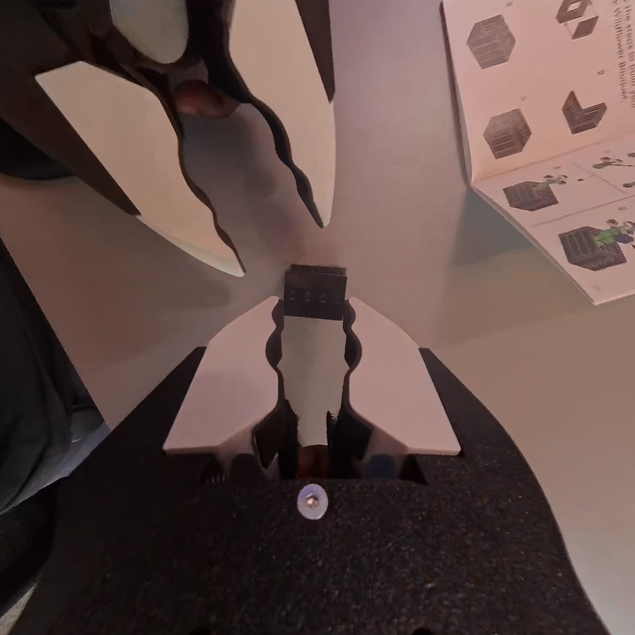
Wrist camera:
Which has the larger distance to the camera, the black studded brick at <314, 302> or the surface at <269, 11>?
black studded brick at <314, 302>
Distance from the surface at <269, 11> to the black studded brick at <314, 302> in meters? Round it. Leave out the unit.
0.10
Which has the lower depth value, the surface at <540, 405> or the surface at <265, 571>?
surface at <265, 571>
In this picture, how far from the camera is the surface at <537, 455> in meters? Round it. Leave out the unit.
0.23
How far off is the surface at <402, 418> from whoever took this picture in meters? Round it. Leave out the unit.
0.07
